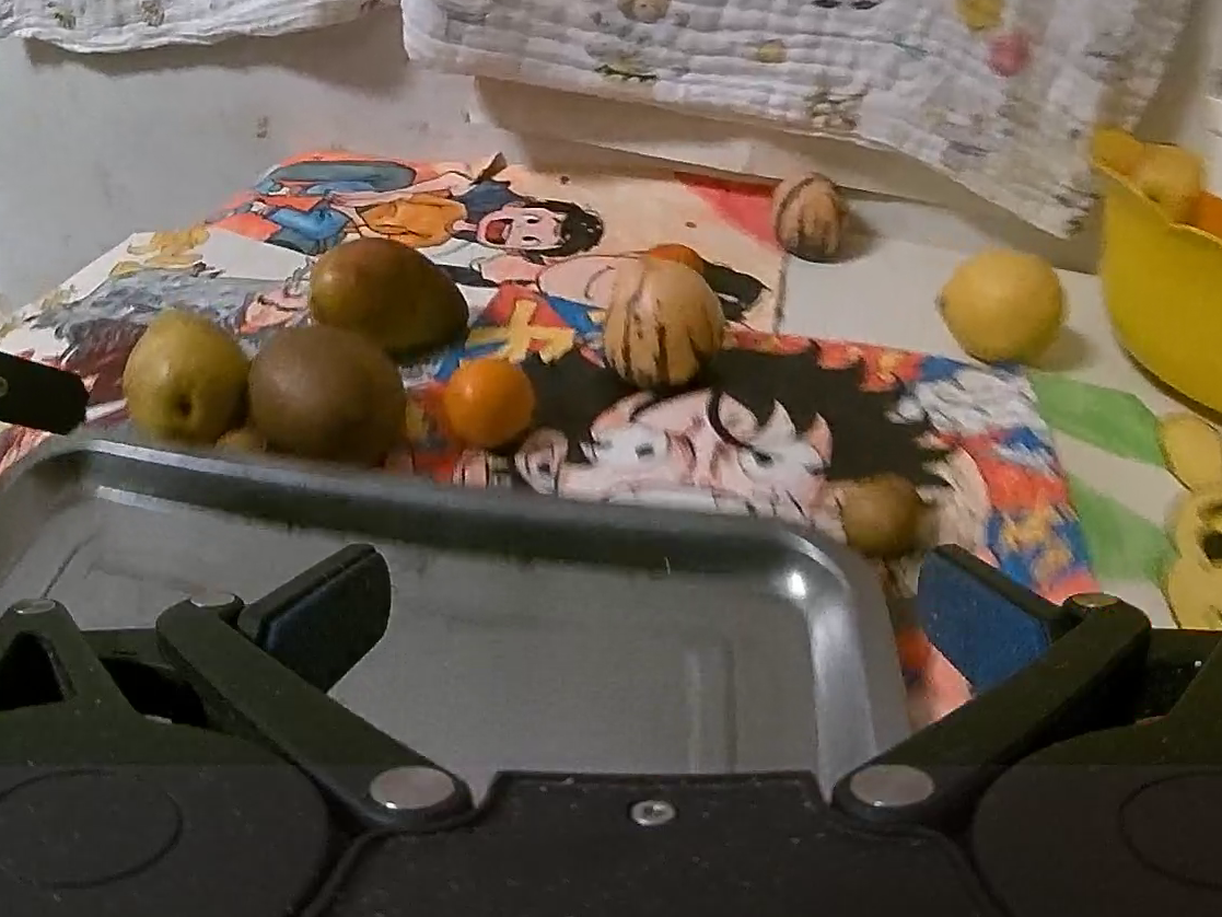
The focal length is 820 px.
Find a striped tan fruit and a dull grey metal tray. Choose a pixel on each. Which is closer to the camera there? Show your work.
Striped tan fruit: pixel (665, 318), depth ≈ 33.1 cm
Dull grey metal tray: pixel (556, 635), depth ≈ 22.9 cm
Comparison: 22.9 < 33.1
Closer to the camera: dull grey metal tray
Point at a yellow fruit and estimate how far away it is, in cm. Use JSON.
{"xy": [1000, 304], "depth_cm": 36.5}
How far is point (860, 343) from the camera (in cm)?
39.1
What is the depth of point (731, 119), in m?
0.481
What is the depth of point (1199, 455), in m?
0.323
